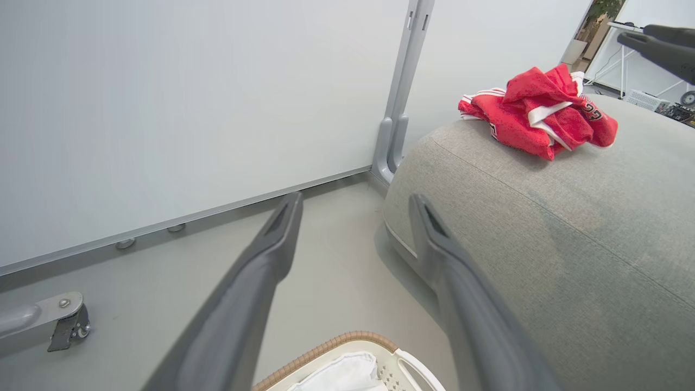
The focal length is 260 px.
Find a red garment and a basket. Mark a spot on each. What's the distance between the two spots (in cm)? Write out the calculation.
Red garment: at (544, 117), depth ≈ 37.1 cm
Basket: at (358, 341), depth ≈ 35.7 cm
Gap across the image ≈ 41.2 cm
Depth gap = 37.1 − 35.7 = 1.4 cm
Total distance = √(gap across the image² + depth gap²) = √(41.2² + 1.4²) = 41.2 cm
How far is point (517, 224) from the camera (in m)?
0.361
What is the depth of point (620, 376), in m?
0.284
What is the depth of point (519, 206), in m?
0.365
